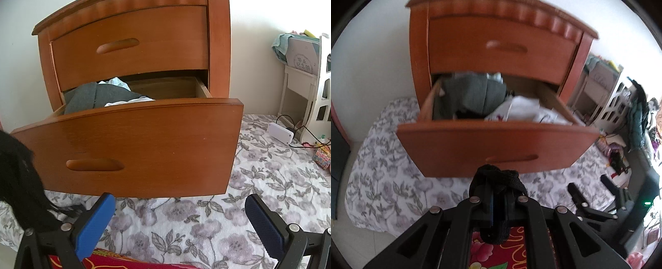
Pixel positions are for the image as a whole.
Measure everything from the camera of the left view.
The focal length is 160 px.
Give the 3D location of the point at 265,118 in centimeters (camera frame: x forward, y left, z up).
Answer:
(65.2, -49.2, 8.9)

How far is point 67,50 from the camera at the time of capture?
0.936ft

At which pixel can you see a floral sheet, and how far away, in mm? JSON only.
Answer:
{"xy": [264, 172], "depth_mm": 379}

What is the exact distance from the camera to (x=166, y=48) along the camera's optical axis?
0.949ft

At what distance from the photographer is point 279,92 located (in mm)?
639

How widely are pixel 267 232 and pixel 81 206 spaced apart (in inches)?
16.86

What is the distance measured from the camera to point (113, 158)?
18.8 cm

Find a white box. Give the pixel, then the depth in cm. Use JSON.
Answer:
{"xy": [280, 132], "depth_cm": 48.4}

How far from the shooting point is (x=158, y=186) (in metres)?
0.210

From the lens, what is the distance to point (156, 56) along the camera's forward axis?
0.299 metres

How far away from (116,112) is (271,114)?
0.839 m

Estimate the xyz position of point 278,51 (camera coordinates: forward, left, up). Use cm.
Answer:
(50.0, -50.2, 39.9)

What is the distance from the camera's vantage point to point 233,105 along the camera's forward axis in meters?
0.142

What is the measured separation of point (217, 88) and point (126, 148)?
0.793ft

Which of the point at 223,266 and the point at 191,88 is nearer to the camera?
the point at 223,266

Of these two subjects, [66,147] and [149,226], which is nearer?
[66,147]

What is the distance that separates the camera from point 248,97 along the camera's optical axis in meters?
0.678

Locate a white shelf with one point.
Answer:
(328, 96)

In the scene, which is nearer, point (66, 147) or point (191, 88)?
point (66, 147)

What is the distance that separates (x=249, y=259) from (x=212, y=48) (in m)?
0.429
